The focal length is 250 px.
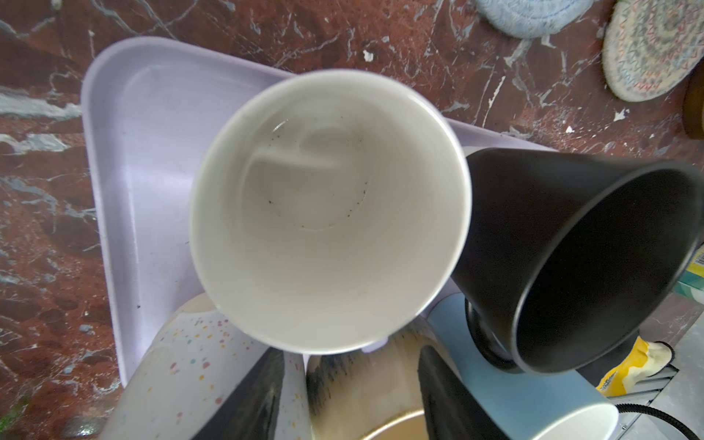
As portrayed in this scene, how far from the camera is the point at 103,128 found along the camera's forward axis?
0.376ft

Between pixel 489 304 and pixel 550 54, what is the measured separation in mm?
172

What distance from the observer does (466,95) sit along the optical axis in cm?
16.3

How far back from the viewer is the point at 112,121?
0.117 meters

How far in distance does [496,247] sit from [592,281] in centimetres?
8.0

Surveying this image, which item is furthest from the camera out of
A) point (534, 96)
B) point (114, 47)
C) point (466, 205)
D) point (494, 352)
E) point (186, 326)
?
point (534, 96)

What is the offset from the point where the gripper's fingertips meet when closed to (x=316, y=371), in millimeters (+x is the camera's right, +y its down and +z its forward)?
(-20, 35, 54)

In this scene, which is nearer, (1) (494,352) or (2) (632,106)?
(1) (494,352)

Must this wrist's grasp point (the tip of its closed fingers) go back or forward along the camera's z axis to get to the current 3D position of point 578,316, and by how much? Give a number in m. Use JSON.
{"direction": "forward", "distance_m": 0.031}

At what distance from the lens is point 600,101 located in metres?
0.191

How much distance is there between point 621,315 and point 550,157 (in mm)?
81

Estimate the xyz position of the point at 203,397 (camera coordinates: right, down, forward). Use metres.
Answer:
(-0.060, 0.068, 0.101)

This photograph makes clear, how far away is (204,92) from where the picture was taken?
0.124 metres

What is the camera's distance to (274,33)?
12.5 cm

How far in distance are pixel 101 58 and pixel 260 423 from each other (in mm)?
145

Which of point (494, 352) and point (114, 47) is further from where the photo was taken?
point (494, 352)

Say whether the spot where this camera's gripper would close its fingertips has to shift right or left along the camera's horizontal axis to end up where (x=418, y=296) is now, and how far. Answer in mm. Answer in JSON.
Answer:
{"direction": "right", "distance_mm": 27}

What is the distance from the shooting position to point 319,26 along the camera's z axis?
5.09 inches

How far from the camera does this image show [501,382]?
0.501 feet

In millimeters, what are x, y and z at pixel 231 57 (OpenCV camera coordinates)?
(-60, -76, 124)

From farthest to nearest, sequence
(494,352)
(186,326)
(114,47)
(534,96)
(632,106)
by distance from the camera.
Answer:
(632,106)
(534,96)
(494,352)
(186,326)
(114,47)

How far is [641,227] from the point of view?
109 millimetres

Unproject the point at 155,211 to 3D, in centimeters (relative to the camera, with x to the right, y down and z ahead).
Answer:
(-11.0, -0.4, 13.9)

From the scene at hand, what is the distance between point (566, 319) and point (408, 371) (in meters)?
0.085

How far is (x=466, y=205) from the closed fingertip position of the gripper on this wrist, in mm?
68

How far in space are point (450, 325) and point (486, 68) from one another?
6.99 inches

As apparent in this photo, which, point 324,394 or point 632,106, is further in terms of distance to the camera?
point 632,106
